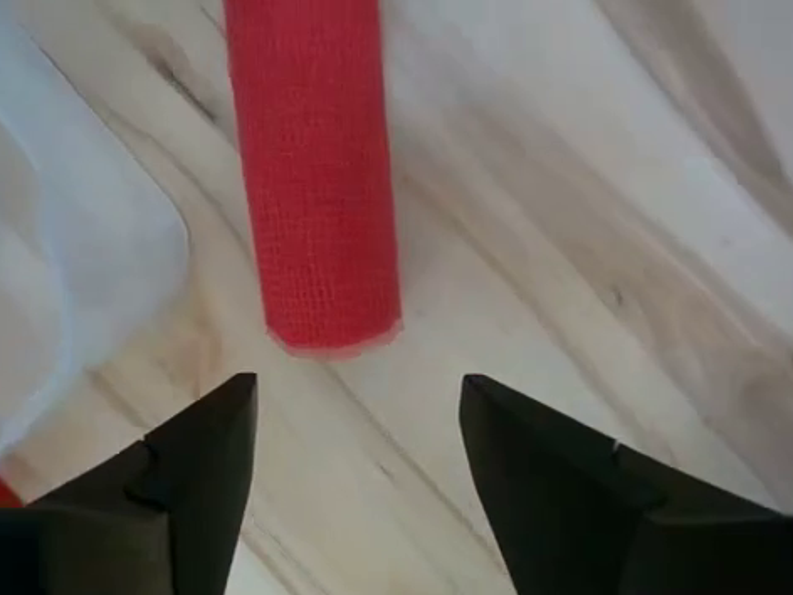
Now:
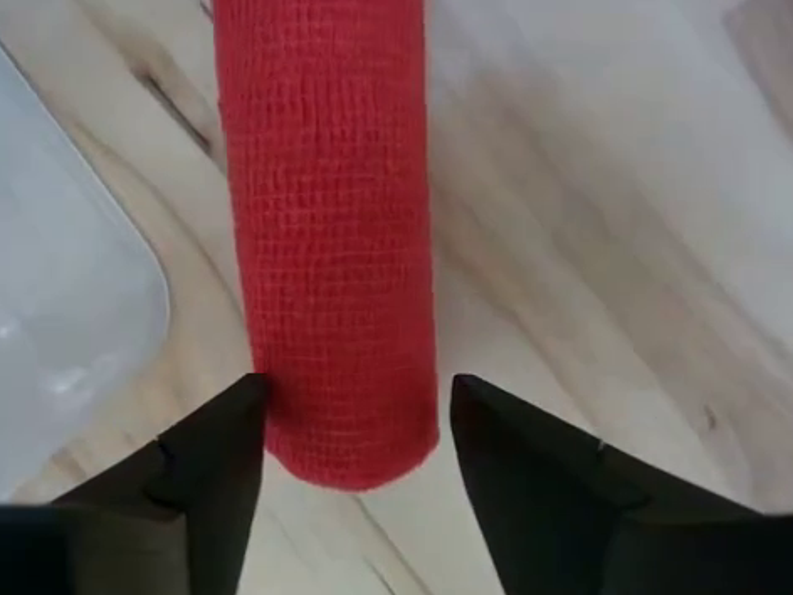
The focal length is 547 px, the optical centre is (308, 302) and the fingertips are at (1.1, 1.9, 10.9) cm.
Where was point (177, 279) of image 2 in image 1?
[196, 231]
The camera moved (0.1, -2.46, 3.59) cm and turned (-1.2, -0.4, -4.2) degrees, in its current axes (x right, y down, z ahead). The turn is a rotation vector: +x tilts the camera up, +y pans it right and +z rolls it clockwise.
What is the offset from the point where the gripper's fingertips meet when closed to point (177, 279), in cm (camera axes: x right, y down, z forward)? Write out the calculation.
Same point in image 1: (196, 231)
Lens distortion: small
Without the rotation = (196, 231) rotated by (1.2, 0.4, 4.2) degrees = (206, 212)
Shift in y = 212 - 279 = -67 px
Pixels from centre = 212 - 302 = -90 px
Depth = (focal length * move down - pixels from centre * move ahead) / shift = (547 * (-2.46) - (-90) * 3.59) / (-67) = (-1345.62 - (-323.1)) / (-67) = -1022.52 / (-67) = 15.3 cm
Right of the camera = (x - centre x) * depth / focal length = (177 - 308) * 15.3 / 547 = -3.7 cm
Down from the camera = (y - centre y) * depth / focal length = (279 - 302) * 15.3 / 547 = -0.6 cm
From the fingertips = (right, down, depth) - fingertips = (-3.7, -0.6, 15.3) - (1.1, 1.9, 10.9) = (-4.8, -2.5, 4.4) cm
Between the fingers? no
